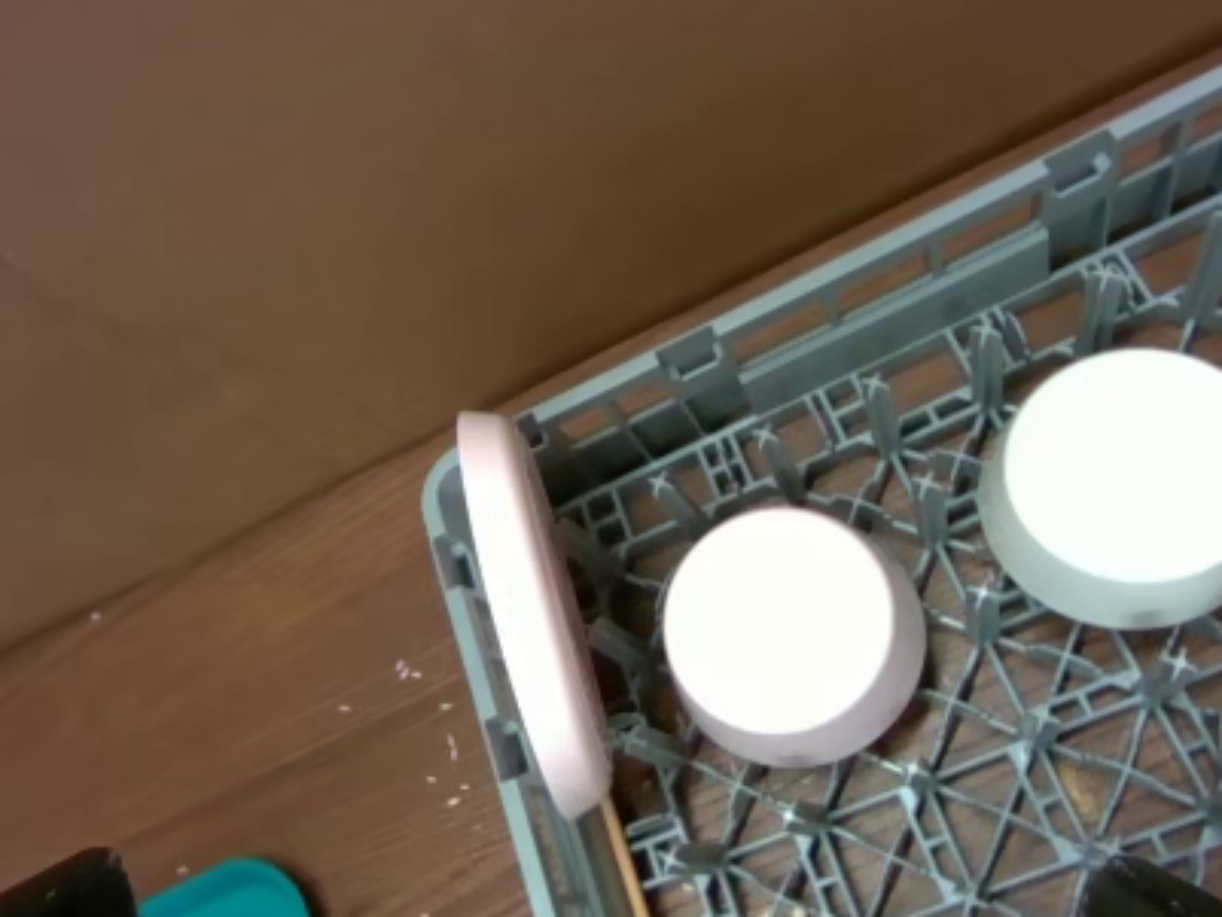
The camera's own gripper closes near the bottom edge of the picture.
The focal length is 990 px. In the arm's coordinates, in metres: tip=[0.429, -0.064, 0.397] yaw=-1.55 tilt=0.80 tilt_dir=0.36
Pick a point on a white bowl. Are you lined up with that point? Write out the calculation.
White bowl: at (1126, 498)
Spot straight below the gripper: (890, 871)
Offset right in the picture ≈ 0.105 m
Offset up in the picture ≈ 0.138 m
Picture right, in the arm's axes = (cos(yaw), sin(yaw)) = (cos(-1.55), sin(-1.55)) = (0.021, -1.000)
Picture up, in the arm's axes = (-sin(yaw), cos(yaw)) = (1.000, 0.021)
Move = offset right × picture right + offset up × picture up = 0.105 × (0.021, -1.000) + 0.138 × (1.000, 0.021) = (0.140, -0.102) m
New position = tip + move = (0.429, -0.064) + (0.140, -0.102) = (0.569, -0.166) m
Distance to move = √(0.140² + (-0.102)²) = 0.173 m
Lined up (within 0.02 m)? 0.173 ≥ 0.02, so no
